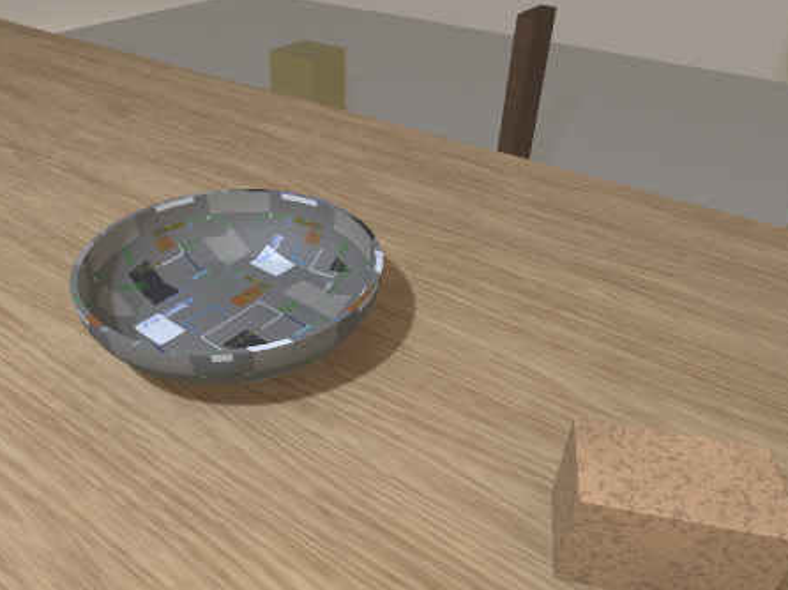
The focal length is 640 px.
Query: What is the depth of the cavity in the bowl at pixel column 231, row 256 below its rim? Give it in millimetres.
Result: 37 mm
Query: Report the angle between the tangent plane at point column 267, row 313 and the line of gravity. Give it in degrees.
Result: 90 deg
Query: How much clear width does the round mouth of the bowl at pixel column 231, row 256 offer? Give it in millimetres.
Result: 161 mm
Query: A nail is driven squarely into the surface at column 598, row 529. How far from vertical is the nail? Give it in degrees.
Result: 90 deg
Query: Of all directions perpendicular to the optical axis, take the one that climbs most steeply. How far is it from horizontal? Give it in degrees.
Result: 55 deg
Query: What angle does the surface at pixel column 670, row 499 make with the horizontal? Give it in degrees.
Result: 0 deg
